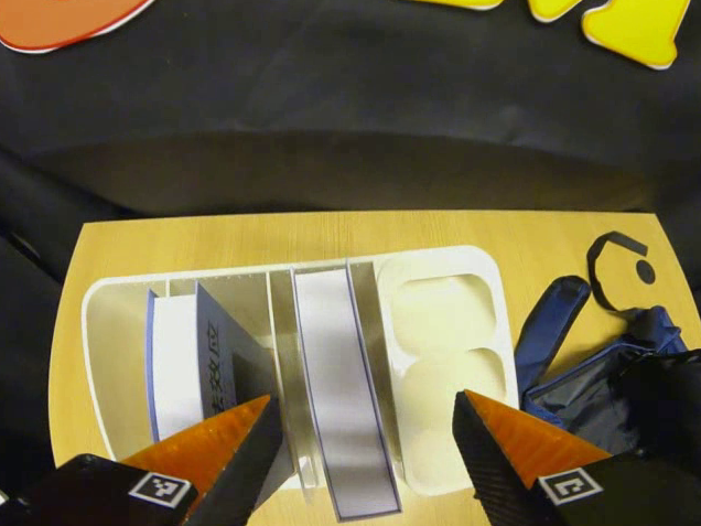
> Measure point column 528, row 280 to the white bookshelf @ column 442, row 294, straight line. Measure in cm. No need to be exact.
Straight-line distance, point column 528, row 280 to the white bookshelf @ column 442, row 294: 28 cm.
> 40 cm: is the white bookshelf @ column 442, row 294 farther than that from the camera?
no
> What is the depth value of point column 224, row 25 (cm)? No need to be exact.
The depth of point column 224, row 25 is 22 cm.
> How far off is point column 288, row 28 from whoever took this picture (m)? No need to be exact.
Point column 288, row 28 appears at a camera distance of 0.23 m.
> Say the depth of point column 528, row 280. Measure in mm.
In this image, the depth of point column 528, row 280 is roughly 456 mm.
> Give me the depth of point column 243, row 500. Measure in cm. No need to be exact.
The distance between the lens and point column 243, row 500 is 9 cm.
